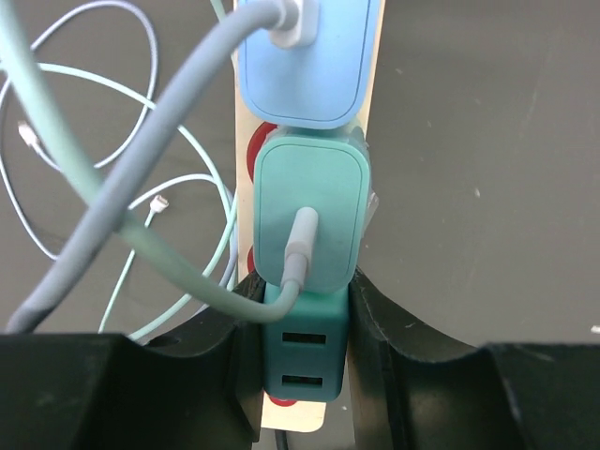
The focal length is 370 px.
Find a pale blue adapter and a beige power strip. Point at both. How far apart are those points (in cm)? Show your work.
Pale blue adapter: pixel (311, 86), depth ≈ 8.6 cm
Beige power strip: pixel (291, 416), depth ≈ 16.5 cm
Offset in the image plane ≈ 12.0 cm
Depth offset = 16.5 − 8.6 = 7.9 cm
Straight-line distance = √(offset in the image plane² + depth offset²) = √(12.0² + 7.9²) = 14.4 cm
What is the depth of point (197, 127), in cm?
24.6
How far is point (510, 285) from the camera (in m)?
0.19
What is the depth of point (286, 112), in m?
0.09
